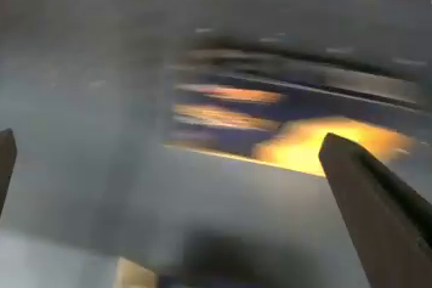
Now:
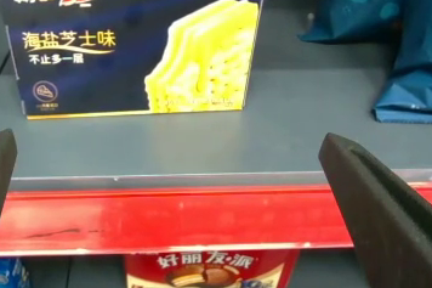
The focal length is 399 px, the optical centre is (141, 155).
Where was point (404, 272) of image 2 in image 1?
on the gripper
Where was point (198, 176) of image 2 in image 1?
out of view
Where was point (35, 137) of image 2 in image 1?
out of view
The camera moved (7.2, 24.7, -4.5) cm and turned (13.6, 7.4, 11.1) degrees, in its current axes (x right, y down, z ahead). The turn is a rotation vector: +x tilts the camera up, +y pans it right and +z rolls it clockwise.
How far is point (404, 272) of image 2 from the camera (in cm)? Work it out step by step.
Same point in image 1: it moves with the camera, so can't triangulate
Estimated depth ~ 8.3 cm
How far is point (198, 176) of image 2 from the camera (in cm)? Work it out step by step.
Same point in image 1: out of view, so can't triangulate
Estimated depth ~ 24.8 cm
